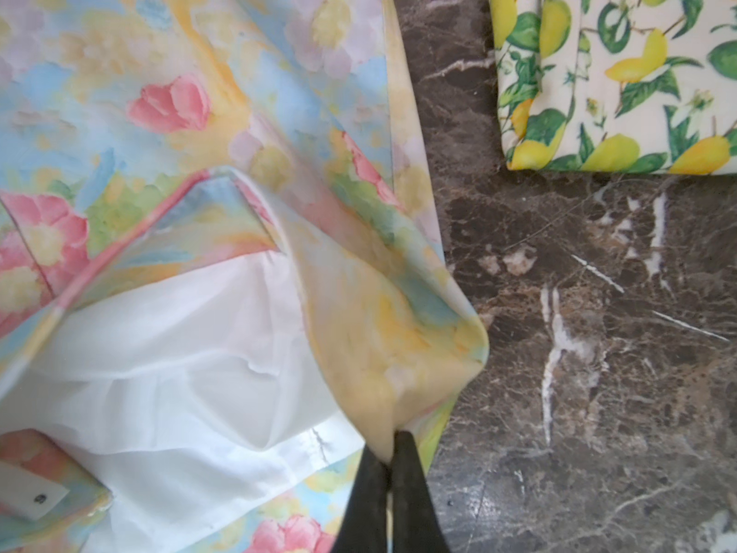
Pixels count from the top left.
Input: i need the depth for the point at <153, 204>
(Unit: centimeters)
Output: 15.1
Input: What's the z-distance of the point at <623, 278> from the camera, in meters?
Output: 0.144
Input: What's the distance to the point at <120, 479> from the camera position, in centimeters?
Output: 14.8
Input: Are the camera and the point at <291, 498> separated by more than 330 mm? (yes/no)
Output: no
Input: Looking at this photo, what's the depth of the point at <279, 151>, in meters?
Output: 0.148
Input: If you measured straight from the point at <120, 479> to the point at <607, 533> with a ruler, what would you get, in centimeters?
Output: 22.7
